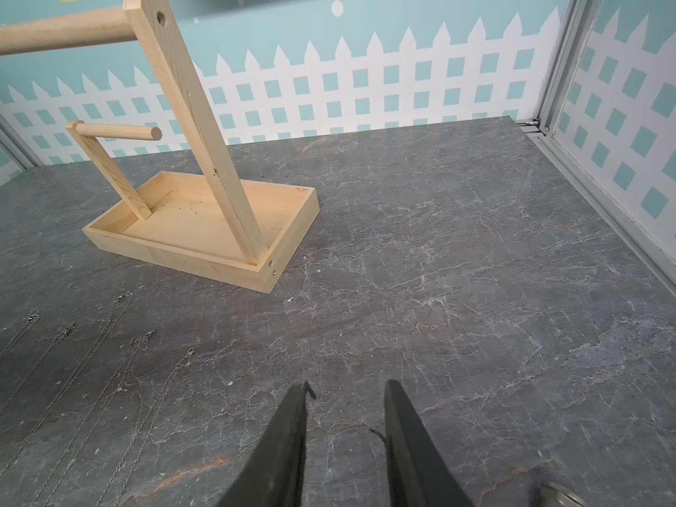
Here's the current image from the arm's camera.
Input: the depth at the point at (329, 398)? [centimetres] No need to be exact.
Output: 25 centimetres
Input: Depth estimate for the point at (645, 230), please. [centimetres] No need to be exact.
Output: 36 centimetres
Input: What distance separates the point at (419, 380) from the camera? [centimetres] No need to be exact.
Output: 25 centimetres
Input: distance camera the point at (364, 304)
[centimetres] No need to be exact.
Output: 31 centimetres
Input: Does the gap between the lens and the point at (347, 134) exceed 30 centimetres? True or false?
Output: True
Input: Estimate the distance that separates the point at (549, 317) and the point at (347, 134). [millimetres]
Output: 480 millimetres
